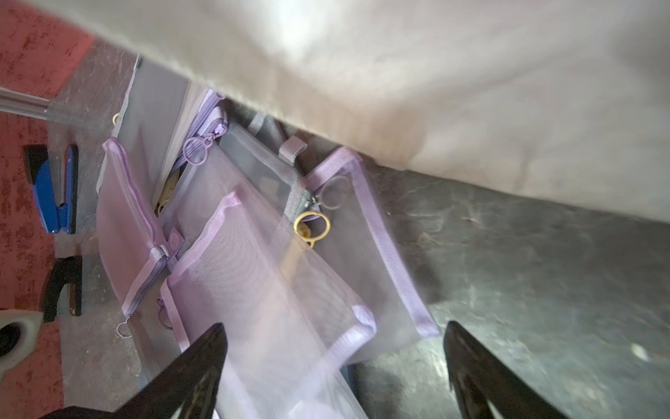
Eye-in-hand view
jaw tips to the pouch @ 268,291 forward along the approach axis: 6.5 cm
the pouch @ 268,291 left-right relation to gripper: Left
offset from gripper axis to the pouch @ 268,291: 4.7 cm left; 4.1 cm down
